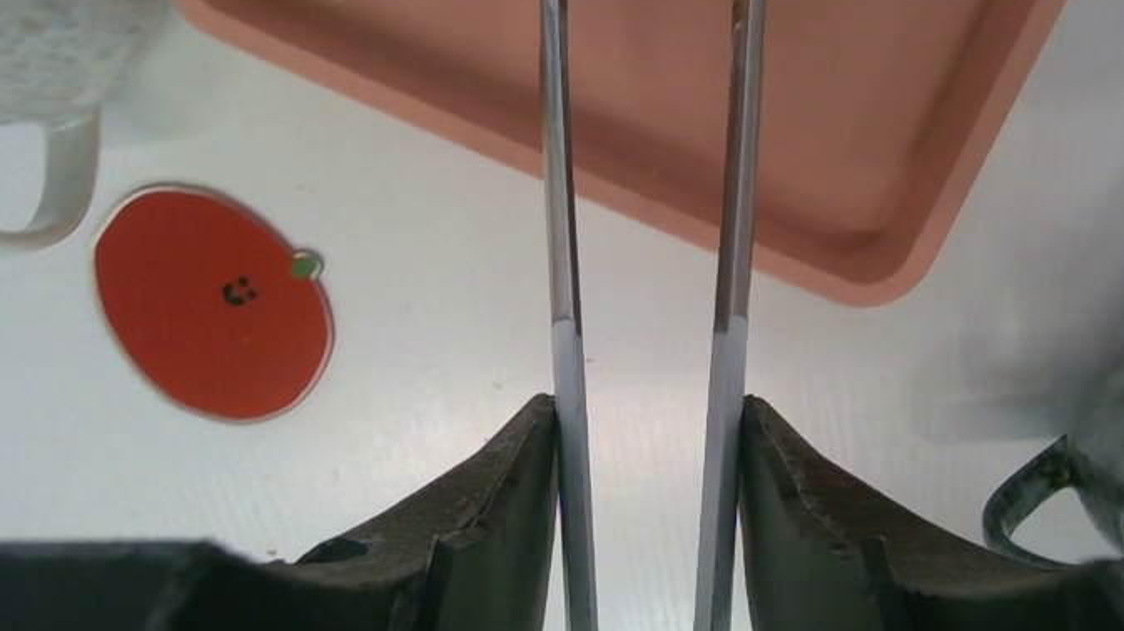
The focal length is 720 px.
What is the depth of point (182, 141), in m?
0.237
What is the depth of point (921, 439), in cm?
25.9
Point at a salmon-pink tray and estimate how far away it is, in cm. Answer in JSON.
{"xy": [389, 10], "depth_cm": 20.9}
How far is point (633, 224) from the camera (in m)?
0.240
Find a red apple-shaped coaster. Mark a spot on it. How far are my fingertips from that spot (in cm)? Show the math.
Where the fingertips would meet: pixel (651, 409), depth ≈ 14.9 cm
Red apple-shaped coaster: pixel (212, 297), depth ≈ 25.3 cm
Forward = object depth - fingertip depth = 25.3 - 14.9 = 10.4 cm
Right of the fingertips ≈ -15.6 cm
Down from the fingertips ≈ -2.7 cm
Distance = √(forward² + right² + down²) = √(10.4² + (-15.6)² + (-2.7)²) = 18.9 cm
